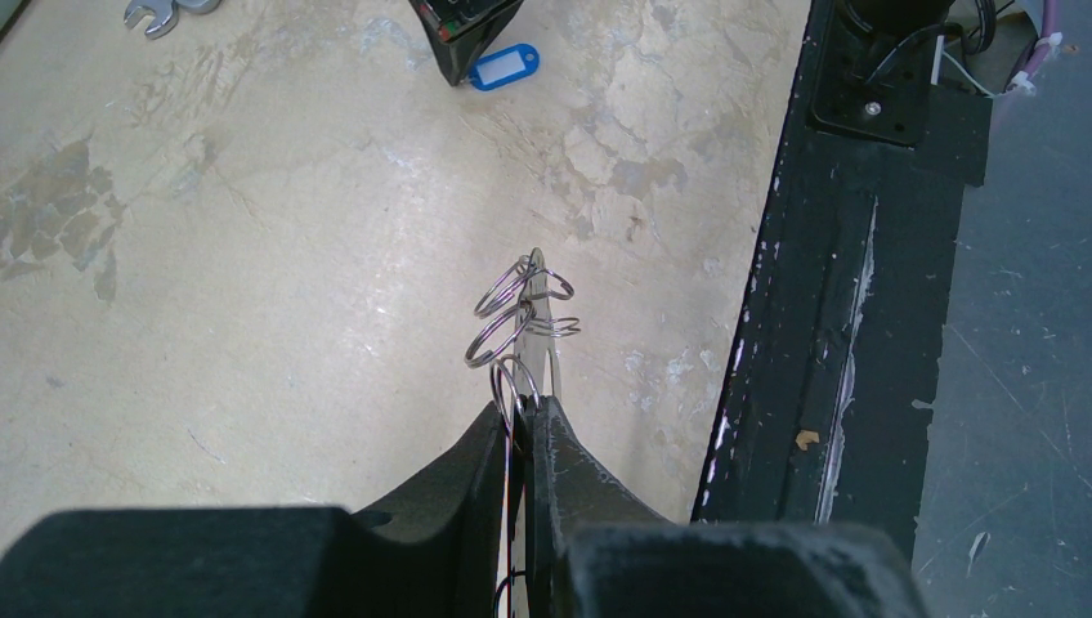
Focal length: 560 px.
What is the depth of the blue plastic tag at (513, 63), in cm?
38.1
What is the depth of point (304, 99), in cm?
36.7
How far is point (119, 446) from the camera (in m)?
0.310
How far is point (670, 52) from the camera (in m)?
0.375
